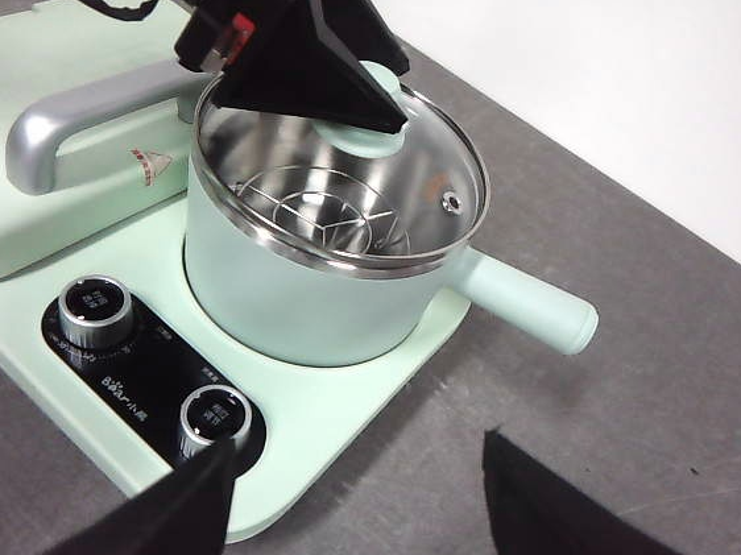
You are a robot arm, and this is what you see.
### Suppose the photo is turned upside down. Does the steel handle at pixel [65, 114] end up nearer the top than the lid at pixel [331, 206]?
no

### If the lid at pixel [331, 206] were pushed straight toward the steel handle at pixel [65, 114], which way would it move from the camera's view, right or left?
left

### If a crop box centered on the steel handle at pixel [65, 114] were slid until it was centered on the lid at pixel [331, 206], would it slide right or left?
right

